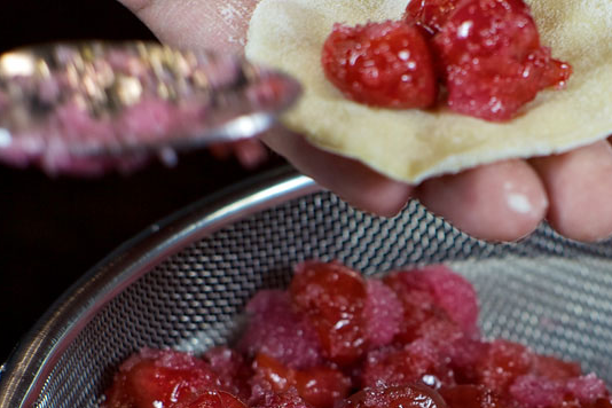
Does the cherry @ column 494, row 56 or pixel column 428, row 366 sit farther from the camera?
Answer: Pixel column 428, row 366 is further away.
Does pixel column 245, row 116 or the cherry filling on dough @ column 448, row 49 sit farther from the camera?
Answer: The cherry filling on dough @ column 448, row 49 is further away.
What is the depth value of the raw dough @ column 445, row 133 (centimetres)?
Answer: The camera is 25.5 cm from the raw dough @ column 445, row 133.
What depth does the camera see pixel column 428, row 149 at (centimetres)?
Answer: The camera is 25.1 cm from pixel column 428, row 149.
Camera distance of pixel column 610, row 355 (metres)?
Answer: Pixel column 610, row 355 sits about 0.328 m away.
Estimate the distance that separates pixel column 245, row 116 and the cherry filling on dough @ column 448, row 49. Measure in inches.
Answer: Somewhere around 2.0 in.
